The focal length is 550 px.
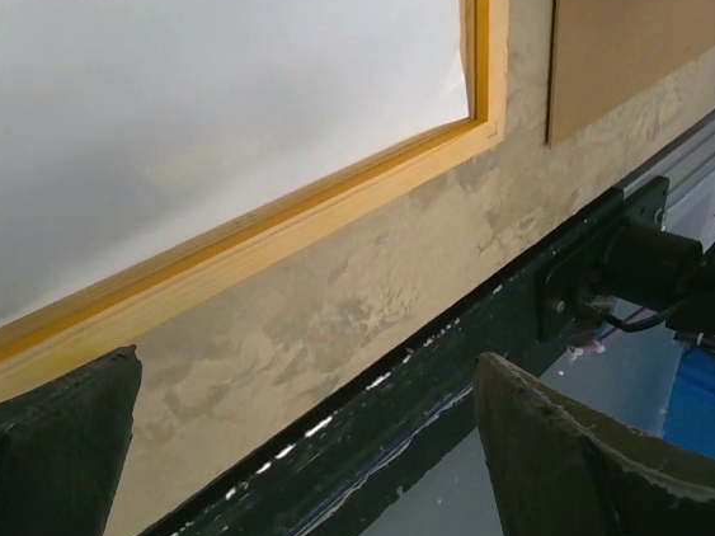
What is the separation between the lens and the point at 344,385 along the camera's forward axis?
301 millimetres

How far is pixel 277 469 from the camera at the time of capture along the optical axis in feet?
0.927

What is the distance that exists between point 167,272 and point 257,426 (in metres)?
0.103

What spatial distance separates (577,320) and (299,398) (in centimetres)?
29.4

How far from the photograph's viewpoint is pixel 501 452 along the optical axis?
12.4cm

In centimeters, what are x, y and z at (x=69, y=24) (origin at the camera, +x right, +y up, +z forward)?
(-8.0, 6.8, 14.8)

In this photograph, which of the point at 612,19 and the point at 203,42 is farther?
the point at 612,19

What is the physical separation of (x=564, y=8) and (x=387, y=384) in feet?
0.768

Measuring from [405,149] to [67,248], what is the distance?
147mm

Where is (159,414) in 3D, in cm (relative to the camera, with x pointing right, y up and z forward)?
(-8.0, -5.9, 21.5)

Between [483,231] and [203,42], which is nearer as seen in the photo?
[203,42]

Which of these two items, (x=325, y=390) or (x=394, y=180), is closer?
(x=394, y=180)

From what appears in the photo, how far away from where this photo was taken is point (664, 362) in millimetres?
747

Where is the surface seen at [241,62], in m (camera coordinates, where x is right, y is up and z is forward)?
(-0.040, 0.071, 0.188)

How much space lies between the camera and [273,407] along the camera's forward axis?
260 millimetres

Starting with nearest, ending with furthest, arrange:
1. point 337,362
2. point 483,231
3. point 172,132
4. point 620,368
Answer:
1. point 172,132
2. point 337,362
3. point 483,231
4. point 620,368

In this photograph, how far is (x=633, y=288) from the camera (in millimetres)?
433

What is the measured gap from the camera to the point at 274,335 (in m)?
0.245

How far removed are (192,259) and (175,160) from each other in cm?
3.5

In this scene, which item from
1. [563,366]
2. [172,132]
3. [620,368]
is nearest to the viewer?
[172,132]

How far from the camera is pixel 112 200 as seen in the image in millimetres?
173

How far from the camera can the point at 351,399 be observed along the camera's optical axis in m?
0.307

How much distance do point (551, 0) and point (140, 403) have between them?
288mm
